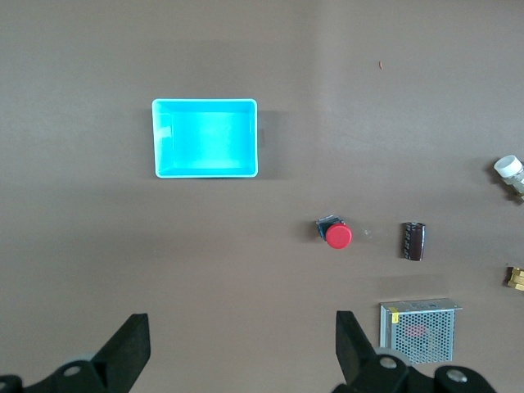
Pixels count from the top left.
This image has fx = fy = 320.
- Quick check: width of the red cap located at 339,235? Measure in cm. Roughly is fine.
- Around 4 centimeters
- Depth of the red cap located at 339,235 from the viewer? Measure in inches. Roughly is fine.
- Around 18 inches
